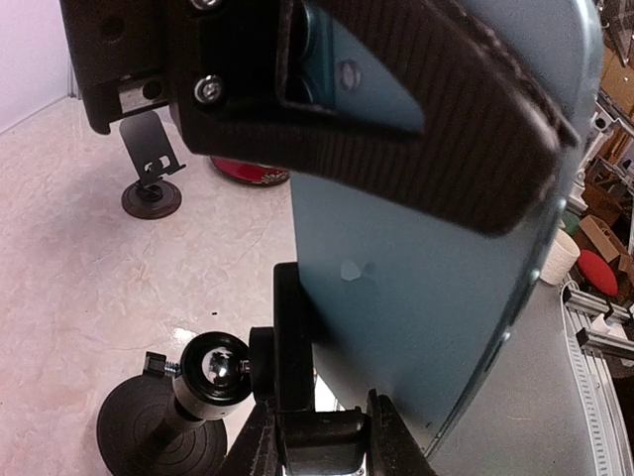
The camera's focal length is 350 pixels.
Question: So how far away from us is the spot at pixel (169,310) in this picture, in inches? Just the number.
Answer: 14.3

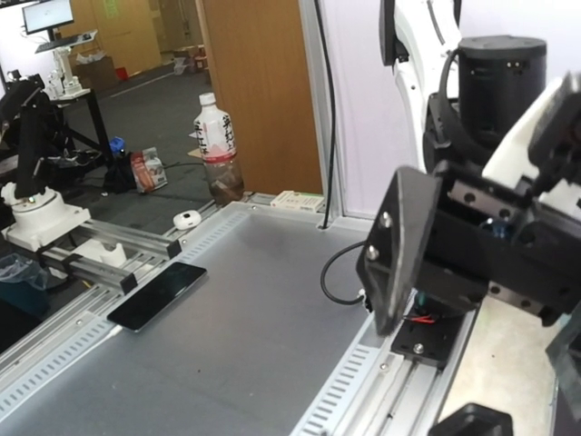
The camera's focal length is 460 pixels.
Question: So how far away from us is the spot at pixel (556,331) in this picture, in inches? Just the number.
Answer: 20.3

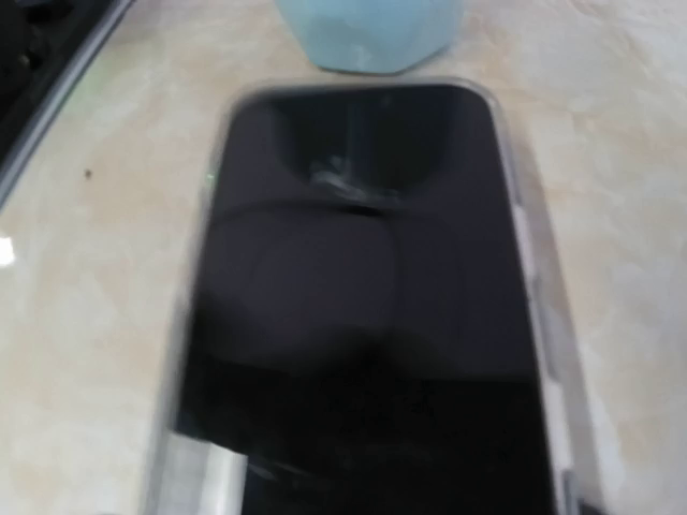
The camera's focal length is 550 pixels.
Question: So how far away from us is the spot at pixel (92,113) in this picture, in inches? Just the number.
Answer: 8.3

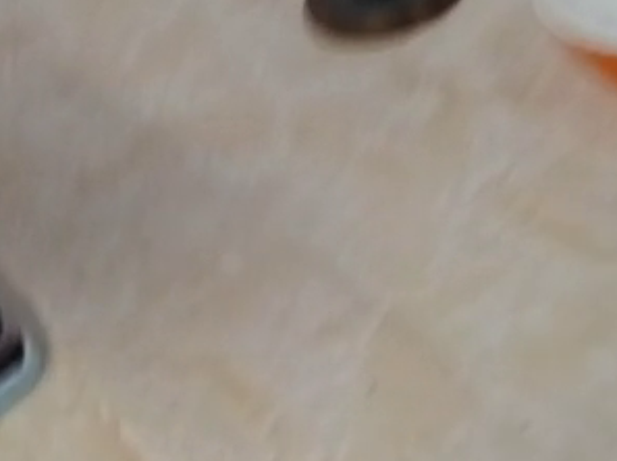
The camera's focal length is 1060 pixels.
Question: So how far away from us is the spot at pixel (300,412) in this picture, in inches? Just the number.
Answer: 15.9

